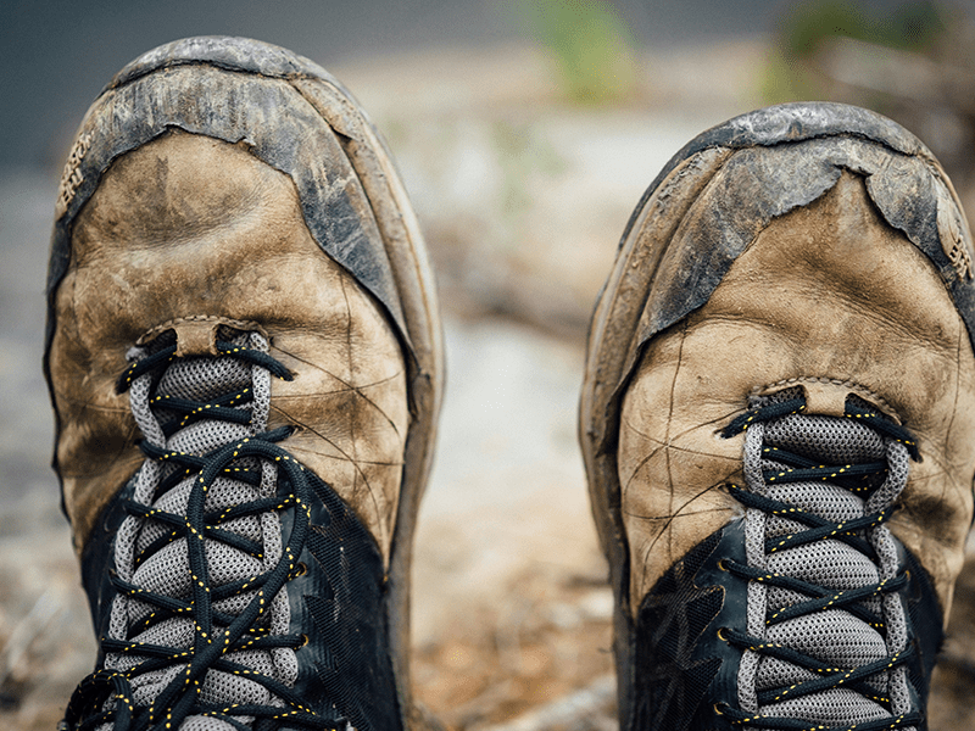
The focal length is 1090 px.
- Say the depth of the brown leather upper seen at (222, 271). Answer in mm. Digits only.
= 296
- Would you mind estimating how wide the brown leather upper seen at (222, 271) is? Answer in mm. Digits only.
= 107
